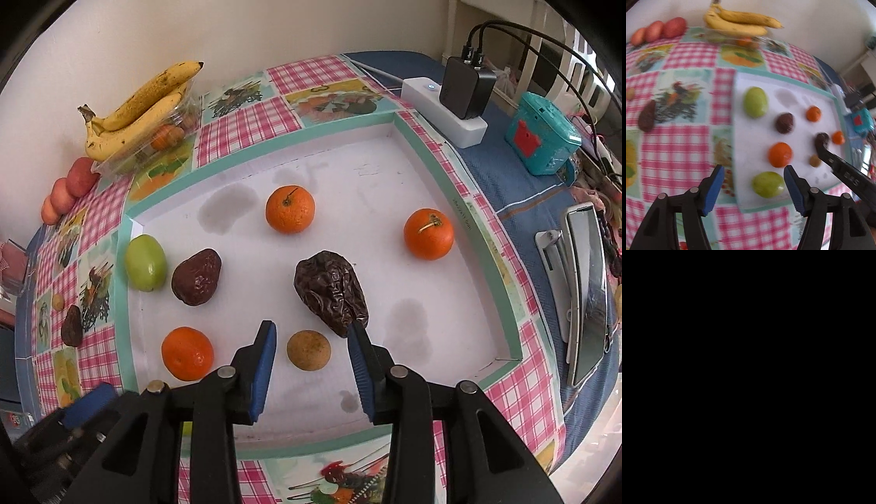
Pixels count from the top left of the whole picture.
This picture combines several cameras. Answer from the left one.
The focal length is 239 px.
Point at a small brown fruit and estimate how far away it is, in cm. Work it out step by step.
Position in the image: (309, 350)
Edges: (286, 350), (331, 350)
Span in pixels = 331 - 286 = 45 px
Actual span: about 2.7 cm
Depth = focal length * actual span / span in pixels = 239 * 2.7 / 45 = 14.3 cm
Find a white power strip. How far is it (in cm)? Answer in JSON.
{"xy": [443, 112], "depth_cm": 19.0}
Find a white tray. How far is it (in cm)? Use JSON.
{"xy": [389, 186], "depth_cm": 18.5}
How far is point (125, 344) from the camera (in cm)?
15.4
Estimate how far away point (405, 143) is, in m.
0.185
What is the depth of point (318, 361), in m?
0.133
